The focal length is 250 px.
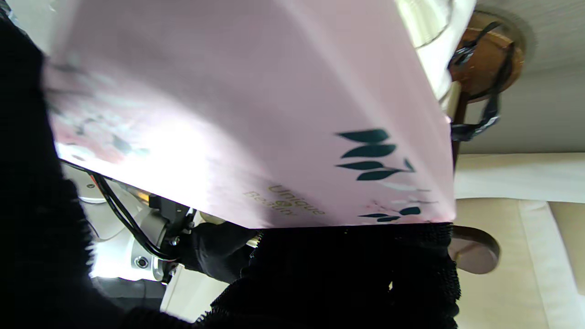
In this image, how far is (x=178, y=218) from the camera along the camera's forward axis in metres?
0.244

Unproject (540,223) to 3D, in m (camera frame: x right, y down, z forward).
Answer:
(0.346, 0.066, 0.333)

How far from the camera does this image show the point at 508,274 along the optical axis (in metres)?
0.340

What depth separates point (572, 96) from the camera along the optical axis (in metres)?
0.235

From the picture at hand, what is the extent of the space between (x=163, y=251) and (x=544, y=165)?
19.60 inches

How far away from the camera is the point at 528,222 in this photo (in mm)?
342

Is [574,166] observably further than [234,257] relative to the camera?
Yes

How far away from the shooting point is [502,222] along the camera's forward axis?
362 millimetres

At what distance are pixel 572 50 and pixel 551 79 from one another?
4.3 centimetres

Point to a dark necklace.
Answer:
(491, 108)

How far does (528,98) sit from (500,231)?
201mm

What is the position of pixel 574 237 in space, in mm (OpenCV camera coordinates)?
(361, 78, 305)

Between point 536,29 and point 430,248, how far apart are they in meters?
0.204

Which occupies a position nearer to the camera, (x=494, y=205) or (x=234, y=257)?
(x=234, y=257)

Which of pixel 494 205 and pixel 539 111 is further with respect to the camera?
pixel 494 205

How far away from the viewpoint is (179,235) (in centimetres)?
24.6

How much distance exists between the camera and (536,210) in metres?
0.340

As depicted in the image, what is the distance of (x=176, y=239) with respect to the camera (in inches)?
9.63
